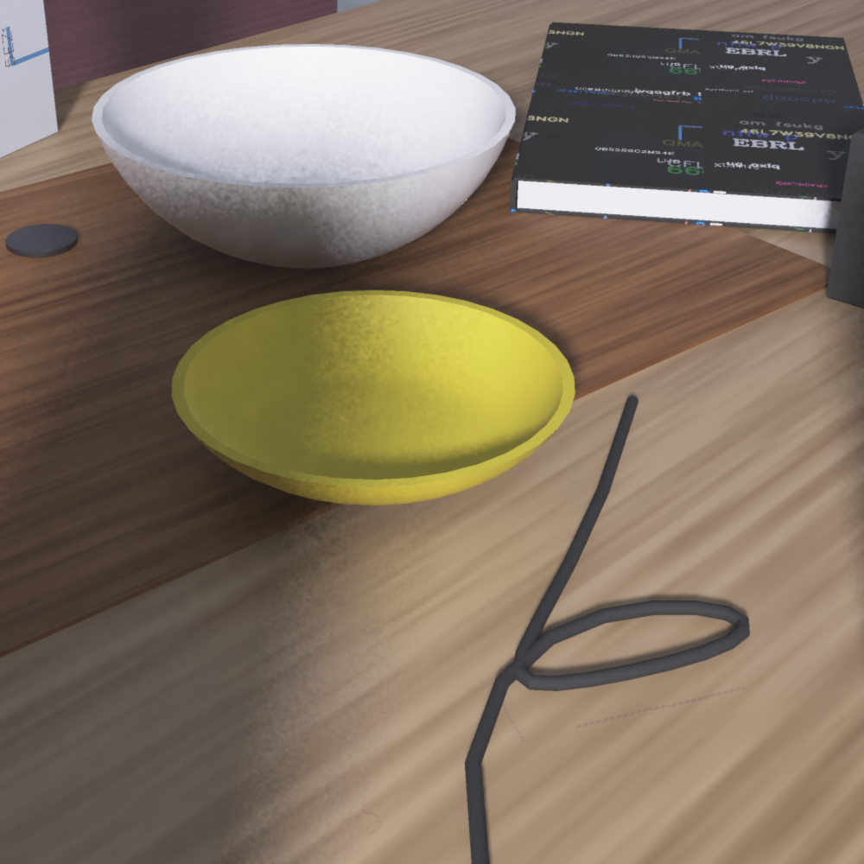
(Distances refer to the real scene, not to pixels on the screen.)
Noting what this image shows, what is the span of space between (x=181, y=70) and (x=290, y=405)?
17.9 centimetres

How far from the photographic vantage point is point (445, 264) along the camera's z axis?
50.5 centimetres

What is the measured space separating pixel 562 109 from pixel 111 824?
37.6cm

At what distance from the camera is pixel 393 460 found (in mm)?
395

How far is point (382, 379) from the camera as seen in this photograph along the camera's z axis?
430 mm

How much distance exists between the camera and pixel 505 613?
1.151 feet

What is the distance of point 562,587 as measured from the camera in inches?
14.00

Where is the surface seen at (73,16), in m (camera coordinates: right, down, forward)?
(-0.229, -0.265, 1.007)

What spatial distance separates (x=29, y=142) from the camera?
0.592 meters

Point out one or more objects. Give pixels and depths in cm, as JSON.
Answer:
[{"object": "book", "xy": [689, 128], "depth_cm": 58.0}, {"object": "bowl", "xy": [302, 141], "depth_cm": 55.9}]

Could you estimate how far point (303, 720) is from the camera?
31.9 centimetres

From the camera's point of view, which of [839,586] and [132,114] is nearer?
[839,586]

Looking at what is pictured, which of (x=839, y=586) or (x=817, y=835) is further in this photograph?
(x=839, y=586)

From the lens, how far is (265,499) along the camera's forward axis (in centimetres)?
38.6

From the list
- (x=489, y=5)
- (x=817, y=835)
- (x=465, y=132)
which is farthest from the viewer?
(x=489, y=5)

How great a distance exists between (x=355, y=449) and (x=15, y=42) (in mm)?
261

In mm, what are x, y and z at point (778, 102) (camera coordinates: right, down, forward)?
(133, -127, 606)

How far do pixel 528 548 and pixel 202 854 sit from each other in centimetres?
11.8
